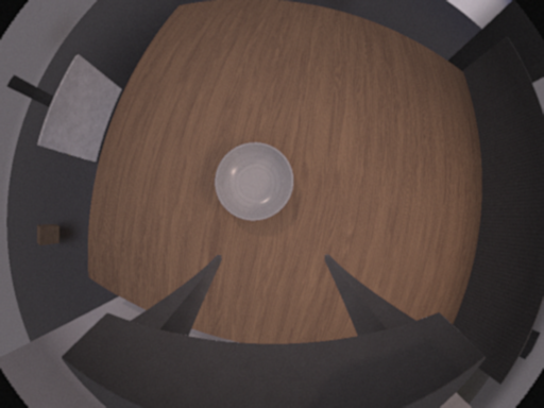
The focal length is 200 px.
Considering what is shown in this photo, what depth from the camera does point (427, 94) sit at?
15.73 inches

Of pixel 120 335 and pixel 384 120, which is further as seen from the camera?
pixel 384 120

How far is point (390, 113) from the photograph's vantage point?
398mm

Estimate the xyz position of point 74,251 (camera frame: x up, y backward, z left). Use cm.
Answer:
(-39.1, -101.2, 163.0)

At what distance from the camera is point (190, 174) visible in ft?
1.310

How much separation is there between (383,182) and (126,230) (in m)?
0.621

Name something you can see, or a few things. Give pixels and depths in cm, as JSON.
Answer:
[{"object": "bowl", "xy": [254, 181], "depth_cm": 39.2}]

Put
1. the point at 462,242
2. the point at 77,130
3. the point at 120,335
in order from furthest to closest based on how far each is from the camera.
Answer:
1. the point at 77,130
2. the point at 462,242
3. the point at 120,335

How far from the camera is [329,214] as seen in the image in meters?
0.392

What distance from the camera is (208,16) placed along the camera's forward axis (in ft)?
1.381

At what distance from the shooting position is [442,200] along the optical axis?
1.272ft

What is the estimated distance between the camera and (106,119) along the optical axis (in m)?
1.021

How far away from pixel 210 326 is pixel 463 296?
2.524ft

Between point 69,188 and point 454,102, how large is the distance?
2.422 m

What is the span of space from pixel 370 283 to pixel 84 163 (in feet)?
6.231

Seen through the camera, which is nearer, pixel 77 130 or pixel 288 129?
pixel 288 129

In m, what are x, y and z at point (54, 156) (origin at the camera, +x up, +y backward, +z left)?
(0.471, -1.053, 2.165)

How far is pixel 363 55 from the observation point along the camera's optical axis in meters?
0.406
